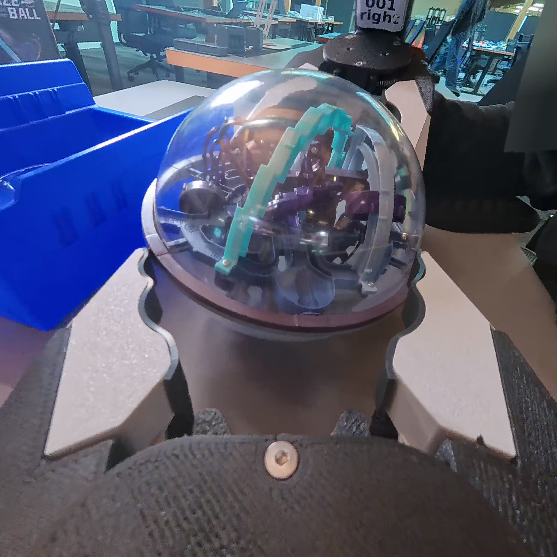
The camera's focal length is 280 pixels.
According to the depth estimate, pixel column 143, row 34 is 131.0 inches from the camera.
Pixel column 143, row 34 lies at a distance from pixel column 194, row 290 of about 184.3 inches.
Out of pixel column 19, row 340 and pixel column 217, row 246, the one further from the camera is pixel column 19, row 340.
